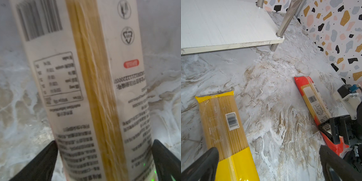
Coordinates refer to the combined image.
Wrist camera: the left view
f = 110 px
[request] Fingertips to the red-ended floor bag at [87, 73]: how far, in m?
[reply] 0.064 m
